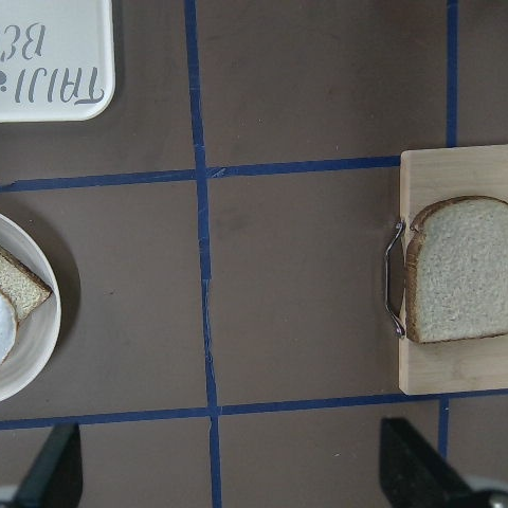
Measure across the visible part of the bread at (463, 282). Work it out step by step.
Actual span ≈ 13.2 cm
Opposite edges: (461, 197), (465, 338)
Apparent span = sqrt((465 - 461)^2 + (338 - 197)^2) = 141 px
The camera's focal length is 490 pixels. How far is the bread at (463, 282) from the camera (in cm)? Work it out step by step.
Distance = focal length * actual span / apparent span = 490 * 13.2 / 141 = 45.9 cm
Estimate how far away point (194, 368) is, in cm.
48.9
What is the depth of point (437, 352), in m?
0.478
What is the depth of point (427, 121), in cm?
45.6
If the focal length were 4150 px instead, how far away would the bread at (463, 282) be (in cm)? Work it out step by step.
Distance = focal length * actual span / apparent span = 4150 * 13.2 / 141 = 388.5 cm
